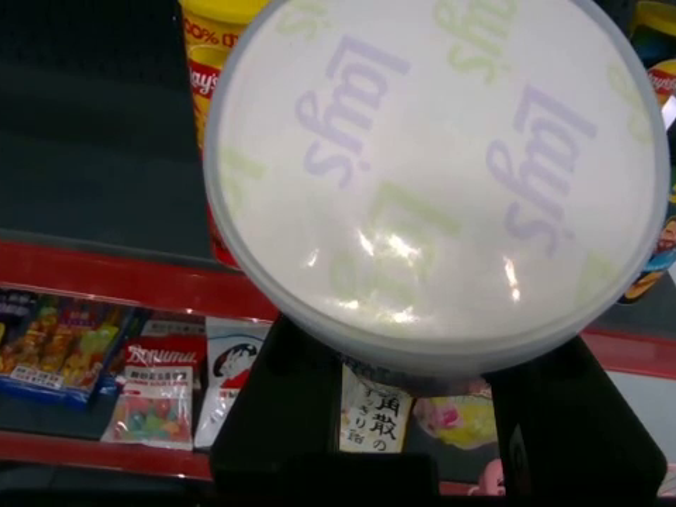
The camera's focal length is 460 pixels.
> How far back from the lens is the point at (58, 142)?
50.8 centimeters
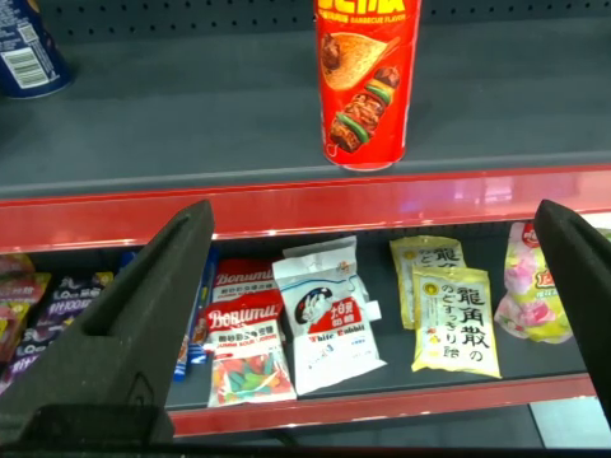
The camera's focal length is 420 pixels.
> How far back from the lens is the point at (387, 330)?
68.2 centimeters
